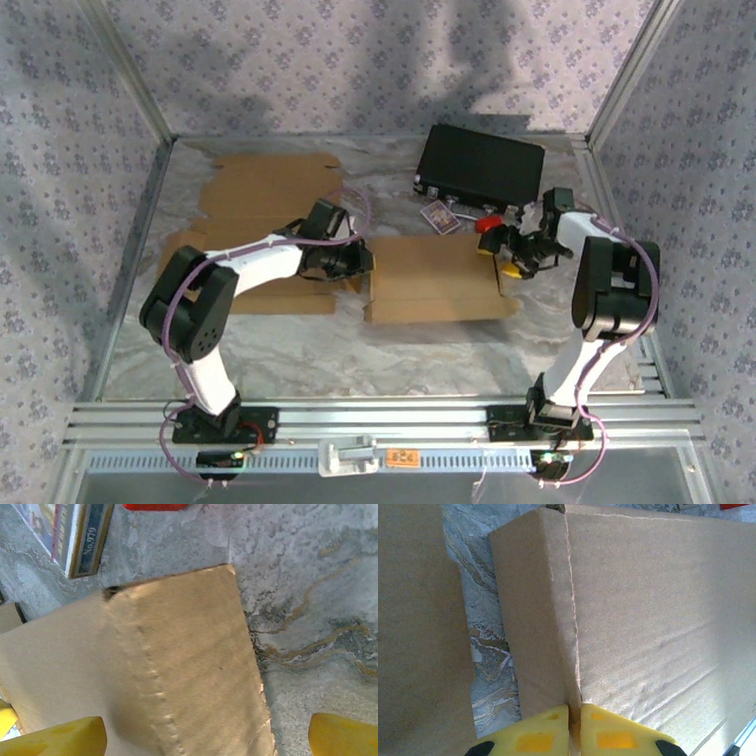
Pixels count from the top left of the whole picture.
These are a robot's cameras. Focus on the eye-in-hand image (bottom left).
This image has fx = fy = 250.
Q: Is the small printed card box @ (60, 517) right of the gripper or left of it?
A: It's left for the small printed card box @ (60, 517).
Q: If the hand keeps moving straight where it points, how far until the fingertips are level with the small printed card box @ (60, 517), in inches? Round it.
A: About 3 in along the axis.
